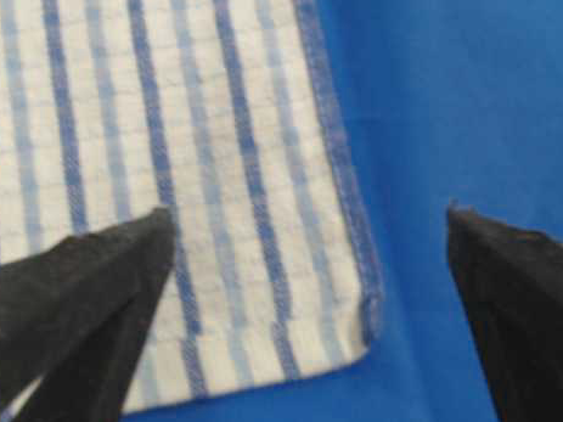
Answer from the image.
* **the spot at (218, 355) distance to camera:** 214 millimetres
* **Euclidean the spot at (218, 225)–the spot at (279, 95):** 44 millimetres
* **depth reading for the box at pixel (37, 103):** Not in frame
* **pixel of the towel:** (168, 95)
